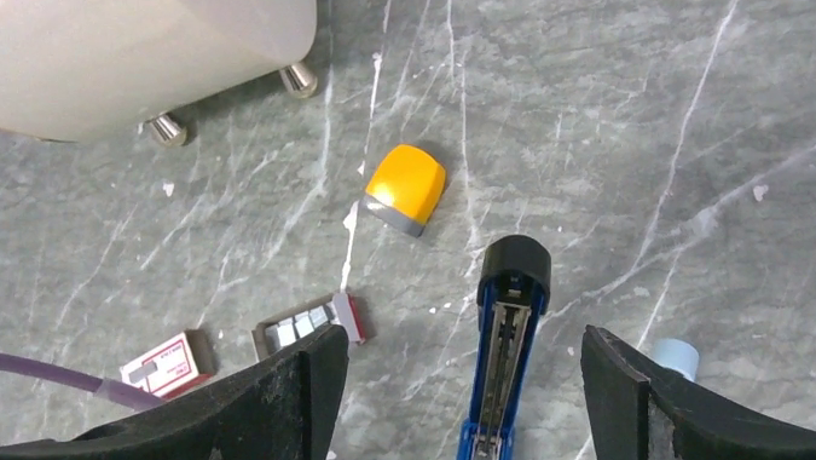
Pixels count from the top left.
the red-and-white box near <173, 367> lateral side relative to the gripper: left
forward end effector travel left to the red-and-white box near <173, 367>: 11.3 centimeters
